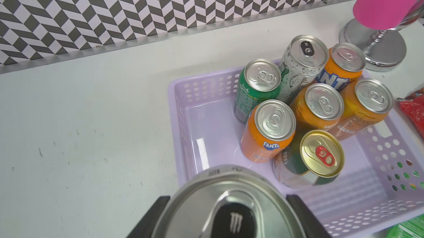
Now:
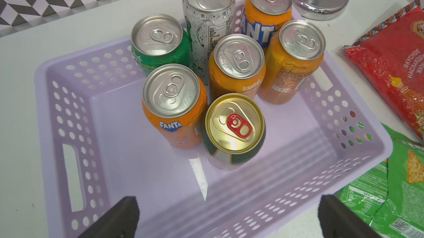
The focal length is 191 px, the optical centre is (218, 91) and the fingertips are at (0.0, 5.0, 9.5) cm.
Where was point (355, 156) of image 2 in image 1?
[407, 199]
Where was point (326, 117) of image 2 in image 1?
[380, 160]
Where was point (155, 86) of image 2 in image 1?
[261, 114]
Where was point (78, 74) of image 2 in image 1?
[188, 90]
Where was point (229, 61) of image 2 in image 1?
[316, 104]
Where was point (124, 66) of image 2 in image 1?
[218, 89]
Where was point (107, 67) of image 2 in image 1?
[207, 88]
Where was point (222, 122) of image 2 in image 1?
[312, 151]
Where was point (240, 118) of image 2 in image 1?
[326, 151]
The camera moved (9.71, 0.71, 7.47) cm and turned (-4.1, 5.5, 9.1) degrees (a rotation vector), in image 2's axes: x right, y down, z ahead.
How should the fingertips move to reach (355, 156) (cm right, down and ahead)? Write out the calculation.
In image 1: (407, 199)
Lens distortion: small
Corrected for the turn = (407, 199) rotated by (4.1, -5.5, -9.1) degrees = (381, 148)
Disparity in x = 381 - 355 = 26 px
Pixels from centre = 381 - 218 = 163 px
Depth = (focal length * move right - pixels from centre * move ahead) / disparity = (191 * 9.71 - 163 * 7.47) / 26 = (1854.61 - 1217.61) / 26 = 637 / 26 = 24.5 cm
Right of the camera: about 17.5 cm
Down from the camera: about 7.7 cm
From the fingertips = (right, down, depth) - fingertips = (17.5, 7.7, 24.5) - (0.0, 5.0, 9.5) = (17.5, 2.7, 15.0) cm
Would the fingertips close on that exact spot? no
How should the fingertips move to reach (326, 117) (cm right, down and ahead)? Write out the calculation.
In image 1: (380, 160)
Lens distortion: small
Corrected for the turn = (380, 160) rotated by (4.1, -5.5, -9.1) degrees = (355, 118)
Disparity in x = 355 - 326 = 29 px
Pixels from centre = 355 - 218 = 137 px
Depth = (focal length * move right - pixels from centre * move ahead) / disparity = (191 * 9.71 - 137 * 7.47) / 29 = (1854.61 - 1023.39) / 29 = 831.22 / 29 = 28.7 cm
Right of the camera: about 16.2 cm
Down from the camera: about 3.5 cm
From the fingertips = (right, down, depth) - fingertips = (16.2, 3.5, 28.7) - (0.0, 5.0, 9.5) = (16.2, -1.5, 19.2) cm
Would the fingertips close on that exact spot? no
